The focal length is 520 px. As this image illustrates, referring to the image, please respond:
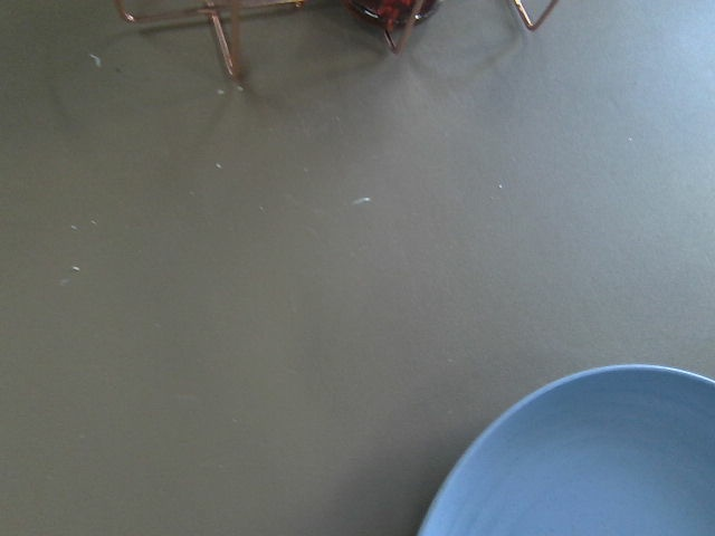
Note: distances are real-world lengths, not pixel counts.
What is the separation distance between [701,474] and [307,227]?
0.221 metres

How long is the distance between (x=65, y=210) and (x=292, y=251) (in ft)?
0.332

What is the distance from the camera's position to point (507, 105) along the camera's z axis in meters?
0.292

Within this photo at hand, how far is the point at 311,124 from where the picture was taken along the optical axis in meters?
0.265

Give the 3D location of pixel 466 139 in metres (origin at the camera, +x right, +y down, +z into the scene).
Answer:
(0.058, -0.071, 0.280)

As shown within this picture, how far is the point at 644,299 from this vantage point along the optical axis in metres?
0.274

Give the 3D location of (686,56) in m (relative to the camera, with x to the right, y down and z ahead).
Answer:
(0.210, -0.137, 0.330)

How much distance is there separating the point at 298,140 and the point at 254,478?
0.522 ft

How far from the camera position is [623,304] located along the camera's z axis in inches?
10.68

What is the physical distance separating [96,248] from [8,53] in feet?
0.354

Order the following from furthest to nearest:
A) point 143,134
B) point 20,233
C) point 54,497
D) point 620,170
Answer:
1. point 620,170
2. point 143,134
3. point 20,233
4. point 54,497

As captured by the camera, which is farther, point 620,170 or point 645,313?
point 620,170

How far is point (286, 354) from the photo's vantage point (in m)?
0.231

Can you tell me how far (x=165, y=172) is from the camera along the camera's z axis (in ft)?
0.798

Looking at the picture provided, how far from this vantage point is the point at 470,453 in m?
0.206

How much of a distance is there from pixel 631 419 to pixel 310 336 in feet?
0.509

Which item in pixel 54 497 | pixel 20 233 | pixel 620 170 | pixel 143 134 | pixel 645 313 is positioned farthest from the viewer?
pixel 620 170

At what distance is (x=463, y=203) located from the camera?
269 mm

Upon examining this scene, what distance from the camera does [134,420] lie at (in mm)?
212

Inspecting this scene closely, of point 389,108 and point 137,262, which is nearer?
point 137,262

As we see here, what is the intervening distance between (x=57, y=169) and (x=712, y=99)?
374mm

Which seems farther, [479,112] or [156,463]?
[479,112]

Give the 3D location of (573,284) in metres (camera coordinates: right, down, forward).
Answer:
(0.111, 0.007, 0.269)
